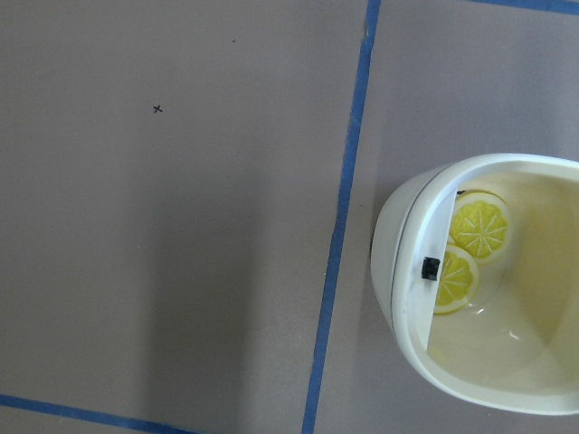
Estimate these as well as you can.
farthest of the surface at [517, 374] and the surface at [275, 405]: surface at [275, 405]
the surface at [391, 151] distance to camera (m): 0.349
the surface at [517, 215] distance from viewpoint (m): 0.342
measured distance the surface at [312, 179] to the surface at [517, 374] (m): 0.202
3D distance between the surface at [391, 151] and the surface at [517, 215] (m): 0.115
